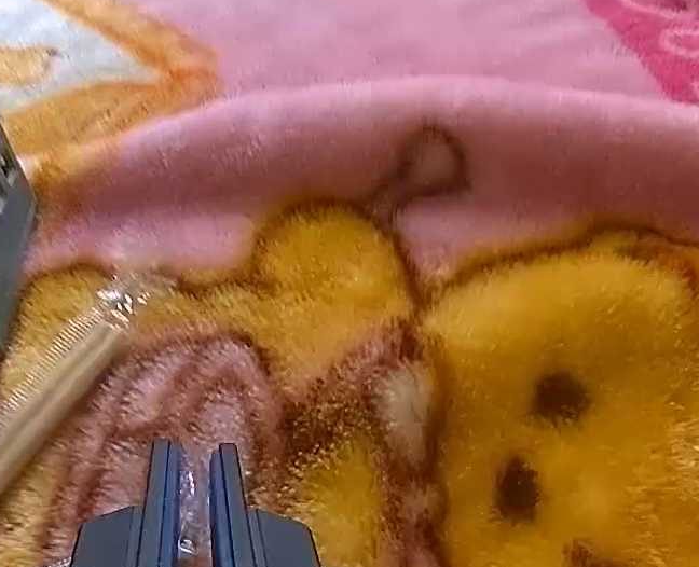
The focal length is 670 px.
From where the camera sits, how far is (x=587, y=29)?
252 mm

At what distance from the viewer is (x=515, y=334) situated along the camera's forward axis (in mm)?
155

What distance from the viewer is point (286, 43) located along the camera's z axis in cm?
26.4

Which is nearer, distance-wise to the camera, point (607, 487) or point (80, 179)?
point (607, 487)

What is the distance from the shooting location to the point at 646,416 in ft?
0.45

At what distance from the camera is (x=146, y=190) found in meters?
0.20

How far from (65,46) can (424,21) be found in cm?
17.8

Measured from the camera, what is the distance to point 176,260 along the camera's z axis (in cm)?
18.3

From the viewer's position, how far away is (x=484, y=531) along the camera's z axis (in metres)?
0.12

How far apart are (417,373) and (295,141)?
8.7cm

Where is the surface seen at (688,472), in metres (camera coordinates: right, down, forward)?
(0.076, 0.039, 0.127)

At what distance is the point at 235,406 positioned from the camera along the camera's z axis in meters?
0.15

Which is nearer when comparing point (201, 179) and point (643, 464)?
point (643, 464)

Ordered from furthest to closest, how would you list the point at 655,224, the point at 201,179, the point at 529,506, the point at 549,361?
the point at 201,179
the point at 655,224
the point at 549,361
the point at 529,506

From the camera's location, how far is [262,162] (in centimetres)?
20.0

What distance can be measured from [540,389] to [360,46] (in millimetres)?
165

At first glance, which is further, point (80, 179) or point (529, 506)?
point (80, 179)

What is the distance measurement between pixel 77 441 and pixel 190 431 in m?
0.03

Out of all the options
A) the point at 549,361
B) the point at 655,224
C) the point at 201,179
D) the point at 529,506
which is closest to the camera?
the point at 529,506

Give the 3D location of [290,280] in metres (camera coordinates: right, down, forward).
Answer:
(-0.015, -0.001, 0.174)

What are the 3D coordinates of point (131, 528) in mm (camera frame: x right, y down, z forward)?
(-31, 36, 88)

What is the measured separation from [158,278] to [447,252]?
0.08 metres

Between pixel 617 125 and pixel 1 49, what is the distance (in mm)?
313
